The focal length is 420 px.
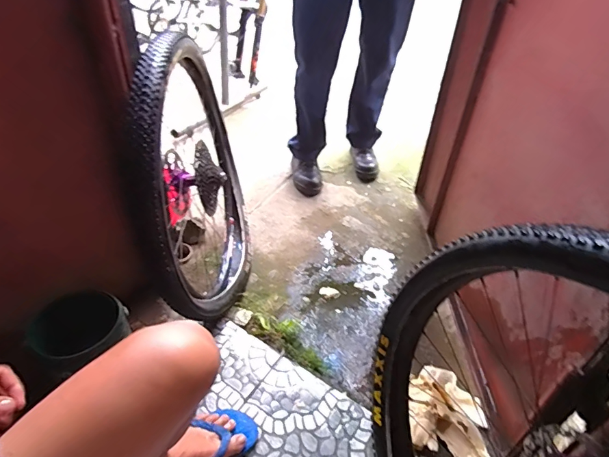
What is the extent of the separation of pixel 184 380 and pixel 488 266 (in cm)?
40.5

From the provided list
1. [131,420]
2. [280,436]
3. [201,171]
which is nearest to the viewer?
[131,420]

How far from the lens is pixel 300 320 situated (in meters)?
1.124

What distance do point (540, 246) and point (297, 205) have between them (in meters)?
1.099

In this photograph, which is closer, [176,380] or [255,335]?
[176,380]

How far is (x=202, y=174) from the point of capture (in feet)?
3.299

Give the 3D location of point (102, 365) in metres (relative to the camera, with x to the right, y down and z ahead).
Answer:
(-0.221, 0.150, 0.458)

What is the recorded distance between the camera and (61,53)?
2.341 ft

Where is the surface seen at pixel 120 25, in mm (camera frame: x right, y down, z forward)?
(-324, -357, 736)

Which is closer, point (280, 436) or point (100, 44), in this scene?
point (100, 44)

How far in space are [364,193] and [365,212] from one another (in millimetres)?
112

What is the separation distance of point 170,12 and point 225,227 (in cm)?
181.5

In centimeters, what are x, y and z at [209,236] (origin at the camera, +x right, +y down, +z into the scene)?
(-29.9, 2.5, 132.1)

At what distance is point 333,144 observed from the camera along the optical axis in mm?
1768

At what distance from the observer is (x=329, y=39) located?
137.0 centimetres

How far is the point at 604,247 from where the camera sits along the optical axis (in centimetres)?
41.2

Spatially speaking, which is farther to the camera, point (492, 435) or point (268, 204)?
point (268, 204)

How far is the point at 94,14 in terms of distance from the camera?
690mm

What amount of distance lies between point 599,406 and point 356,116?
127.2cm

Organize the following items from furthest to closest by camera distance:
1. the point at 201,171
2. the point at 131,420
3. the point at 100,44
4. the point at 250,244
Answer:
the point at 250,244 > the point at 201,171 > the point at 100,44 > the point at 131,420

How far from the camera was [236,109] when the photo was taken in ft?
6.699

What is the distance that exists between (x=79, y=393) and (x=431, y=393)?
0.719m

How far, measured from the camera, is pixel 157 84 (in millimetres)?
772
